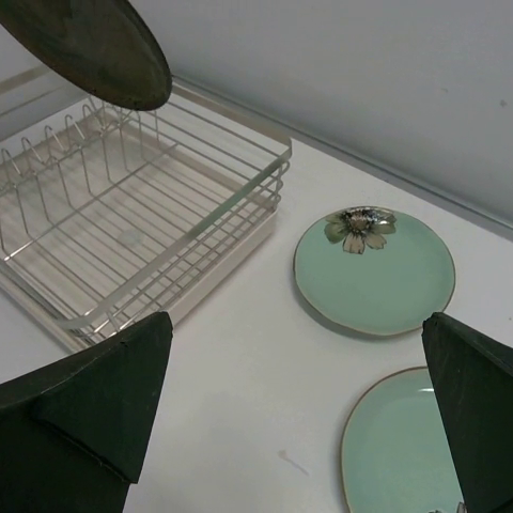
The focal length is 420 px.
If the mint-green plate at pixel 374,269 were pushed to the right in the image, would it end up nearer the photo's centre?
no

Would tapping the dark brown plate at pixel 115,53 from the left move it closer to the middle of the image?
yes

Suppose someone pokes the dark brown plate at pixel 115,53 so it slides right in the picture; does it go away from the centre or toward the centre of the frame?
toward the centre

